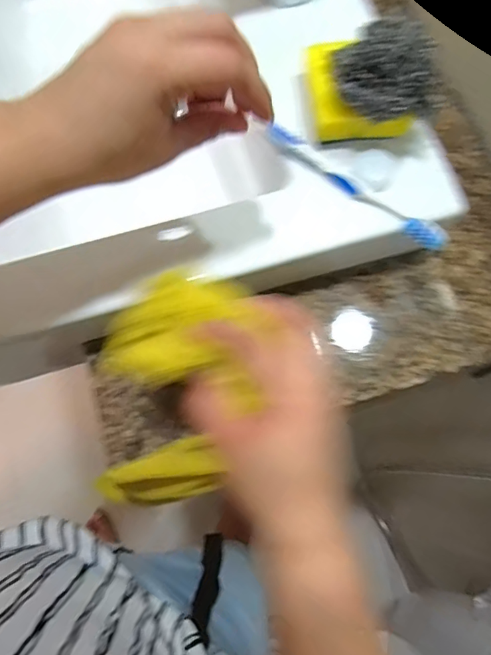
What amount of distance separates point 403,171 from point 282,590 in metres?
0.31

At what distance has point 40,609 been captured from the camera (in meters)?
0.24

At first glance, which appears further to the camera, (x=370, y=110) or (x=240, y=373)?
(x=370, y=110)

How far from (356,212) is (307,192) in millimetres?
43

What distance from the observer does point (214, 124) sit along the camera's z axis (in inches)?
10.85

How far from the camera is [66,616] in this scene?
24.9cm

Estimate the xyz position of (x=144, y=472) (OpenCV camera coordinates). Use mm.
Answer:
(-73, 104, 344)

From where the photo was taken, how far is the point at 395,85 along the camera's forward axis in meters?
0.34

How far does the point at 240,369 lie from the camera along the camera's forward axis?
10.97 inches

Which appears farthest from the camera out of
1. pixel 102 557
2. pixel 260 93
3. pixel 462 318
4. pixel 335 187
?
pixel 462 318

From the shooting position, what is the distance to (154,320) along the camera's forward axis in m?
0.30

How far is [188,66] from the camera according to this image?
0.23 metres

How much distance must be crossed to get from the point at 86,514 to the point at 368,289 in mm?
1040

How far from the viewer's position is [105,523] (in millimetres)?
1173

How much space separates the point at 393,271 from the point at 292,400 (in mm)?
222

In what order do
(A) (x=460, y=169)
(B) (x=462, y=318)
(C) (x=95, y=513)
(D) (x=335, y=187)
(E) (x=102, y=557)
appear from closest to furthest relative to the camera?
(E) (x=102, y=557)
(D) (x=335, y=187)
(B) (x=462, y=318)
(A) (x=460, y=169)
(C) (x=95, y=513)

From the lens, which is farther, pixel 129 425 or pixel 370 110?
pixel 129 425

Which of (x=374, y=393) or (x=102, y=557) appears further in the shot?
(x=374, y=393)

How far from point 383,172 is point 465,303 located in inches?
5.51

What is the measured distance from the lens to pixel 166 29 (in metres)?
0.22

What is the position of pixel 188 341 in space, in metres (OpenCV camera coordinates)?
(-0.035, 0.008, 0.288)

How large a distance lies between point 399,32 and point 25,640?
423mm

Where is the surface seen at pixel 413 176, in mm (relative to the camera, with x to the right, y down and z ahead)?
(135, -121, 388)
